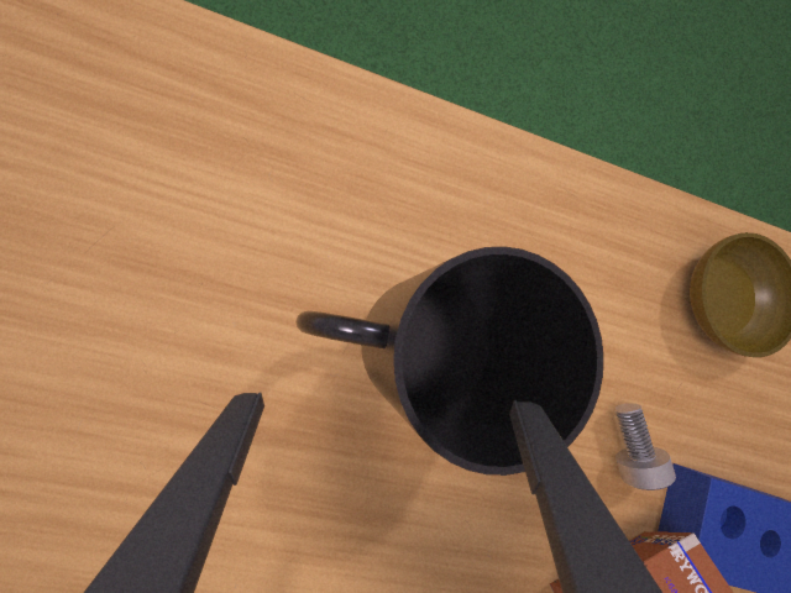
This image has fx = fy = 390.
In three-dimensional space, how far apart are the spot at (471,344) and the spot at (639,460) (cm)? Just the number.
12.8

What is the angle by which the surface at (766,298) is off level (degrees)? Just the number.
44

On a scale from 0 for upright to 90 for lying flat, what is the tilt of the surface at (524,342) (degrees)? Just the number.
0

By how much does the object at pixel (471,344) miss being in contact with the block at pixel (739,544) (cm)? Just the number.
15.4

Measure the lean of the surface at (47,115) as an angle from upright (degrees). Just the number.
90

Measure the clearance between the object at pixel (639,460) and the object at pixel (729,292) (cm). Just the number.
7.1

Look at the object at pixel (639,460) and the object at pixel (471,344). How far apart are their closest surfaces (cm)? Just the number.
8.7

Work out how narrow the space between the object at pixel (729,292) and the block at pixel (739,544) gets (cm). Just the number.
8.3

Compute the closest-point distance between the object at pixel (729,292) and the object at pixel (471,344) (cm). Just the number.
14.1

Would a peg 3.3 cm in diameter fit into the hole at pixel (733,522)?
no

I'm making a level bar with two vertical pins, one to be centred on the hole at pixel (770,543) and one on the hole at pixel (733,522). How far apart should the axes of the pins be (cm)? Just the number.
3.3

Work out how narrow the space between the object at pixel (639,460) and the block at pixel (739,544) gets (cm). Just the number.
2.1

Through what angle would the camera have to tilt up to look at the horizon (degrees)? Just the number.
78

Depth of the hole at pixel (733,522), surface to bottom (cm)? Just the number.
1.2

